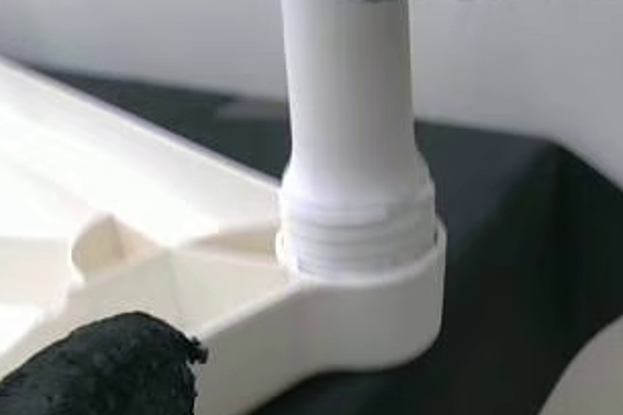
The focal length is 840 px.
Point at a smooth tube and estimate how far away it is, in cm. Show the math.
Pixel: (356, 185)
Opposite edges: (284, 28), (407, 24)
Size in the image = √((407 - 284)² + (28 - 24)²) = 123 px
Physical size ≈ 3.8 cm
Depth = focal length × physical size / size in the image = 840 × 3.8 / 123 = 26.0 cm
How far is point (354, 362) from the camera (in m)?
0.29
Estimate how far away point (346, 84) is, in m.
0.26
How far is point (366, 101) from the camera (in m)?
0.27
